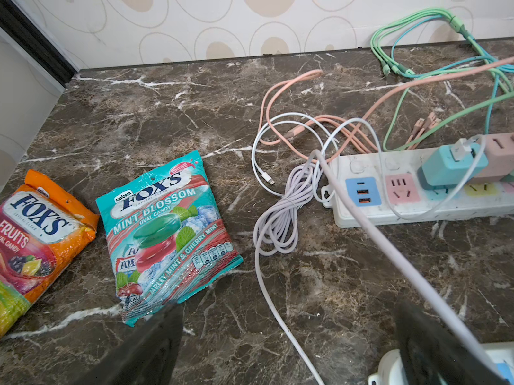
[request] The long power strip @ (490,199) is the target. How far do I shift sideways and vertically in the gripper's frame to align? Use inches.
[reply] Right by 8.6 inches, down by 0.8 inches
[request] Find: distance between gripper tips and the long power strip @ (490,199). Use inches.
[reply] 10.2 inches
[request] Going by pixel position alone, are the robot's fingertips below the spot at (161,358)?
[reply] No
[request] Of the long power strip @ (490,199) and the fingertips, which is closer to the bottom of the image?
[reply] The fingertips
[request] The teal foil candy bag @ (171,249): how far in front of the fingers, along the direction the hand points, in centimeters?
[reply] 11.4 centimeters
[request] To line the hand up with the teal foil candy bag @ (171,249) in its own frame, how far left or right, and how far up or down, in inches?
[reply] Left by 4.6 inches, down by 2.4 inches
